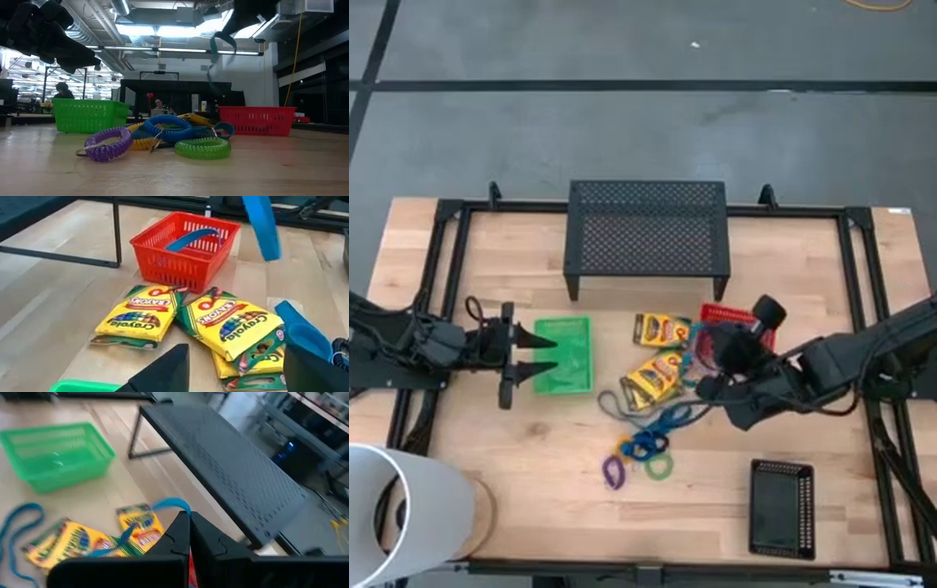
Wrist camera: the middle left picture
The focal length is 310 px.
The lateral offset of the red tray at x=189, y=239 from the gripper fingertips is 3.7 centimeters to the left.
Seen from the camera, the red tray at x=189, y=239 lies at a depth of 46.7 centimeters.
